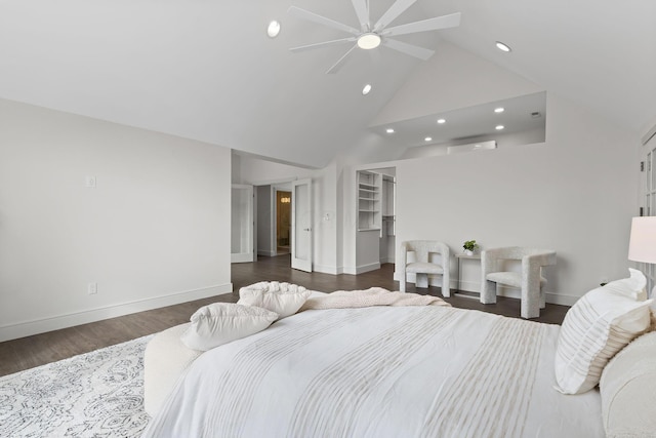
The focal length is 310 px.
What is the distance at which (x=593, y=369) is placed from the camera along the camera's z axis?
3.45 feet

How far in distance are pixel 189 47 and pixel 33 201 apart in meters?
2.18

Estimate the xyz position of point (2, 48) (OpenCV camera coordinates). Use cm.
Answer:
(-262, -137, 252)

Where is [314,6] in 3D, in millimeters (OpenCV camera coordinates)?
(-161, -2470, 3633)

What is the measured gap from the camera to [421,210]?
556cm

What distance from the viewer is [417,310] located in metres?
2.01

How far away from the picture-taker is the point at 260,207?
30.9ft

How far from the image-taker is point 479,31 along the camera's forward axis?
3.87 meters

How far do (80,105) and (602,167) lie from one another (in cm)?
633

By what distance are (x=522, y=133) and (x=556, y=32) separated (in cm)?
415

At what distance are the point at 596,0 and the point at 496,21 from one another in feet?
4.42

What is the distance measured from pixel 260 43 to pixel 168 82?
111 centimetres

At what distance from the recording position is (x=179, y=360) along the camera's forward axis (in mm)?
1504

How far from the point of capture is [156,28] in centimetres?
288

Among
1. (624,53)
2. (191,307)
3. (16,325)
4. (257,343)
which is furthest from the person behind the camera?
(191,307)

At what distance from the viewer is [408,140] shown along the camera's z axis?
7.20m

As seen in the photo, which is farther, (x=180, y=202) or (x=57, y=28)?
(x=180, y=202)

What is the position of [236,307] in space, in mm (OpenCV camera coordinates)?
(-483, 464, 1644)

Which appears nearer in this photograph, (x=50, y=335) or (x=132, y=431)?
(x=132, y=431)

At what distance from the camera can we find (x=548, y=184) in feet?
14.7

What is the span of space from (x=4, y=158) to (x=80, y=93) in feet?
2.98

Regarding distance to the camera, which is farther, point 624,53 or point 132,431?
point 624,53

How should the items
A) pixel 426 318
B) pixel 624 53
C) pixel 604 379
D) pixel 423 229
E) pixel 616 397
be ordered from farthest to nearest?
pixel 423 229 → pixel 624 53 → pixel 426 318 → pixel 604 379 → pixel 616 397
